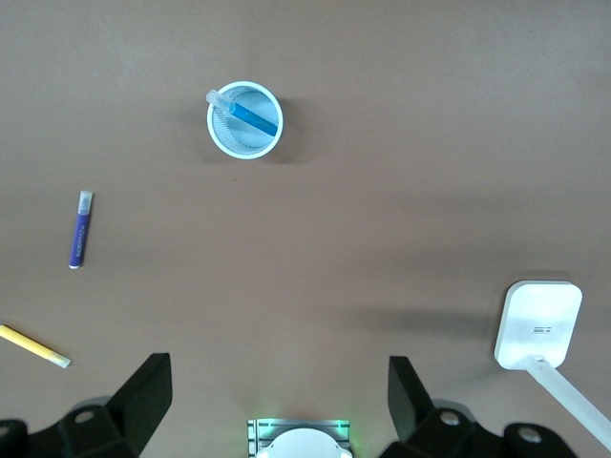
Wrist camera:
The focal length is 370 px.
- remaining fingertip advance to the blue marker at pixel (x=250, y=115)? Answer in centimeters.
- The blue marker at pixel (x=250, y=115): 32.5 cm.
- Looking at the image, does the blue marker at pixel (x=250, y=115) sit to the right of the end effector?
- Nope.
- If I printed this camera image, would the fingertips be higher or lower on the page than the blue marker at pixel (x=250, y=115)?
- In the camera image, the fingertips appear lower than the blue marker at pixel (x=250, y=115).
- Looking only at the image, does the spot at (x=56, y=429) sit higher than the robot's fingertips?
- Nope.
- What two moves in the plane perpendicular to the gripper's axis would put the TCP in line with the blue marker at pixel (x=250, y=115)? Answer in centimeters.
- You'd move 5.8 cm to the left and 16.8 cm up.
